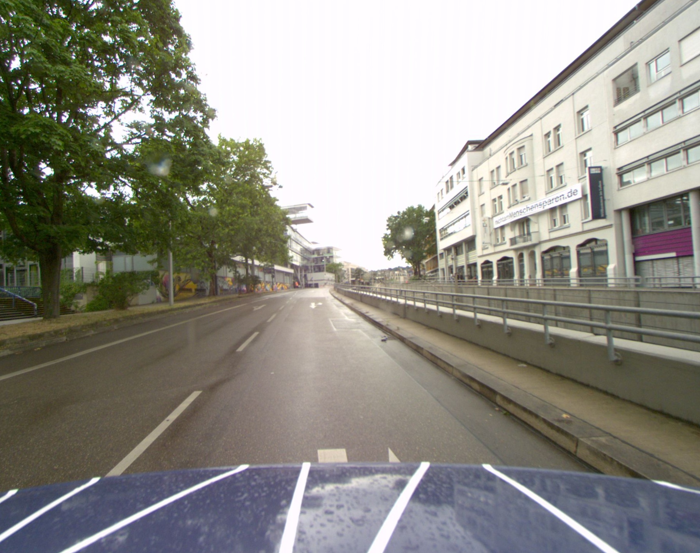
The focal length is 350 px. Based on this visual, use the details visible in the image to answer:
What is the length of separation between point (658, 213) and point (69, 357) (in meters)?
36.1

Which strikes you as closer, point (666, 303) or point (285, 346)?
point (285, 346)

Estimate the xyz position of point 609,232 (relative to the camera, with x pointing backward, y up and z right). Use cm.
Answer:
(-2909, 317, 1895)

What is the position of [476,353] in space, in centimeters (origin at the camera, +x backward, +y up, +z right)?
(-713, -150, 236)

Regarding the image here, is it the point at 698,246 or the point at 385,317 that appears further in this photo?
the point at 698,246

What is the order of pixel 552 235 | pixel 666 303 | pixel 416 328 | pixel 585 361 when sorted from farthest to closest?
pixel 552 235 > pixel 666 303 > pixel 416 328 > pixel 585 361

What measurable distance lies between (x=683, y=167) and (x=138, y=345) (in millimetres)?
30564

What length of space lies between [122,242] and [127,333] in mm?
5891

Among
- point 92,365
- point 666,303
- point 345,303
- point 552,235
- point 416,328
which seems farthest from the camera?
point 552,235

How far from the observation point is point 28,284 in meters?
24.1

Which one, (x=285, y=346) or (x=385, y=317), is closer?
(x=285, y=346)

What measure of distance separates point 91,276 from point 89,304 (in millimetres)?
7933

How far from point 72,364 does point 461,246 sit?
5734cm

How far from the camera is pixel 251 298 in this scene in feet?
114

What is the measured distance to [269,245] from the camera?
128 ft

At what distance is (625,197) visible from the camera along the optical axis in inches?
1090

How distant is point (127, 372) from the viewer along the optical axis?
6572 mm

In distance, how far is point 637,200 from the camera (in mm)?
26772

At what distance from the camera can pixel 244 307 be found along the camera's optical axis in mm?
23008

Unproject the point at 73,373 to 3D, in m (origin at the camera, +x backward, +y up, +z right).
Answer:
(-6.45, -1.99, -5.68)

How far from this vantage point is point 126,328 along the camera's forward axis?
43.1ft

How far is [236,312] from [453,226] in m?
44.1

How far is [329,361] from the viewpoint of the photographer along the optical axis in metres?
7.33
